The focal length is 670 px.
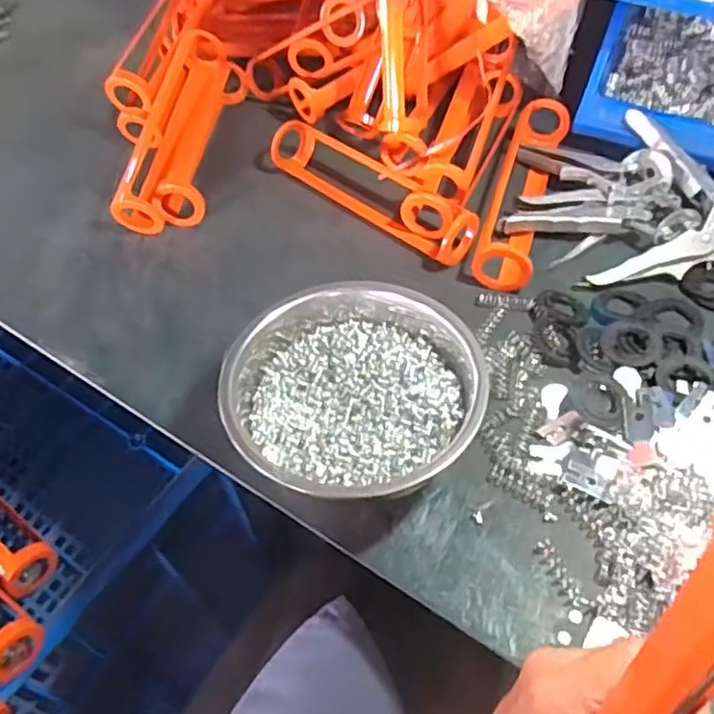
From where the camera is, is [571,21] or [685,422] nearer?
[685,422]

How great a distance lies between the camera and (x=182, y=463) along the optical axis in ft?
2.389

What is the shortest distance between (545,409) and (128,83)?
57.0 centimetres

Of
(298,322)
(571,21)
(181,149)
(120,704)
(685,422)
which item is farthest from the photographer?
(120,704)

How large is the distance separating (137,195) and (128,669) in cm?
54.4

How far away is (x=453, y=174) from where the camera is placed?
26.30 inches

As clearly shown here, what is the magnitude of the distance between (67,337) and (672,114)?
0.636 meters

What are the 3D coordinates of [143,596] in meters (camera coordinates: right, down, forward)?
(-0.239, 0.268, 0.754)

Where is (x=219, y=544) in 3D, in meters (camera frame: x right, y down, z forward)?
(-0.171, 0.233, 0.837)

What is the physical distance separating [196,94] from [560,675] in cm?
70.4

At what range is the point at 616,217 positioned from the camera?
0.633m

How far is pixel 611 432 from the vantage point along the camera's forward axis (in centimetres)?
50.8

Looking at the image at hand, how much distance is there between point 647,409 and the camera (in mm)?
507

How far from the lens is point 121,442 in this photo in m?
0.781

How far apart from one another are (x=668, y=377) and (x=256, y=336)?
32.7 centimetres

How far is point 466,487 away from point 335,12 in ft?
1.756

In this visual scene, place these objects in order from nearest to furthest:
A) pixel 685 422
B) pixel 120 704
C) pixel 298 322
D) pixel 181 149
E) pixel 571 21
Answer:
pixel 685 422 → pixel 298 322 → pixel 571 21 → pixel 181 149 → pixel 120 704

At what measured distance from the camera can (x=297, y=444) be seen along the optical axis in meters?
0.478

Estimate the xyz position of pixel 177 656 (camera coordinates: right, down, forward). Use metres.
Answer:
(-0.231, 0.386, 0.867)

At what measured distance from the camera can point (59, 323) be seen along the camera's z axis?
24.48 inches

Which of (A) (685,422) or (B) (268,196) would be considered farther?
(B) (268,196)

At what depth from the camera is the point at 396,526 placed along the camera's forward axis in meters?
0.479

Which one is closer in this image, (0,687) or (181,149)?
(0,687)
